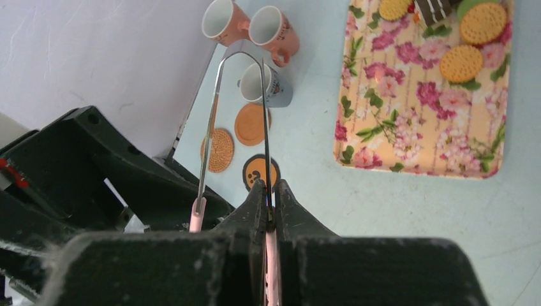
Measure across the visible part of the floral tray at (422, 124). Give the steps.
Real size ~ 21.3 cm
Edge pixels: (417, 173), (427, 27)
Size in pixels = sqrt((427 - 417)**2 + (173 - 27)**2) = 146 px
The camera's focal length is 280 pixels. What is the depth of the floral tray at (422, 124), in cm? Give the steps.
Distance = focal length * real size / size in pixels = 280 * 21.3 / 146 = 40.8 cm
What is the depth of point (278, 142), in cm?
52.6
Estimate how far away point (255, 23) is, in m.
0.48
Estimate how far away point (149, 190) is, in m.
0.20
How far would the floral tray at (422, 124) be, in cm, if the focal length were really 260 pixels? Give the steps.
Distance = focal length * real size / size in pixels = 260 * 21.3 / 146 = 37.9 cm
